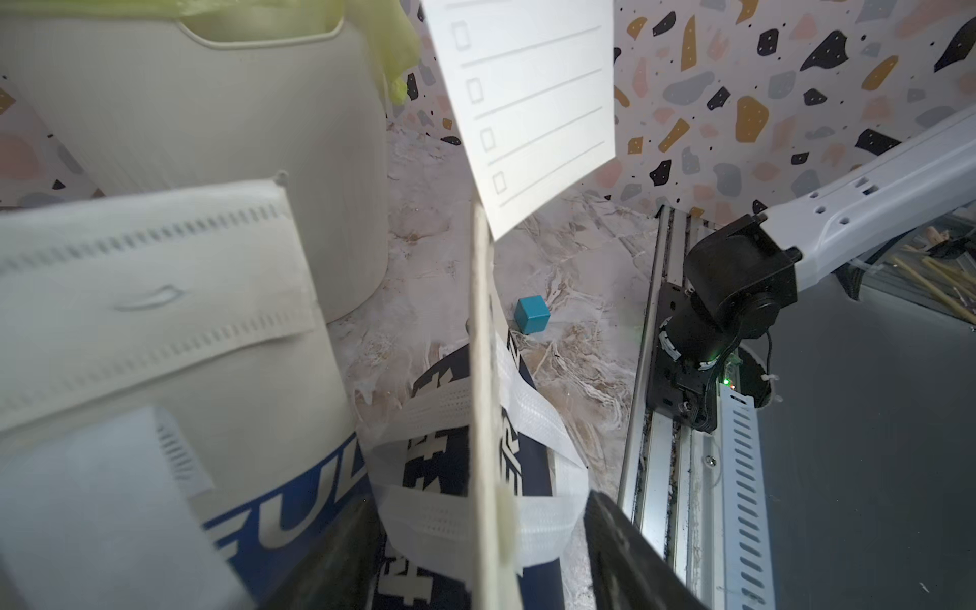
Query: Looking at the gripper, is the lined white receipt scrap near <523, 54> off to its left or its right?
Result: Right
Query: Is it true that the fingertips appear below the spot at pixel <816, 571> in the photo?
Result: No
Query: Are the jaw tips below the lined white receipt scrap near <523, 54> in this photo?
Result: Yes
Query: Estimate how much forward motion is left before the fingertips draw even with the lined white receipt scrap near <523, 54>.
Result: 5.4 centimetres
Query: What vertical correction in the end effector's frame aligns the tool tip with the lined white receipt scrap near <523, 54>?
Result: 10.6 centimetres up
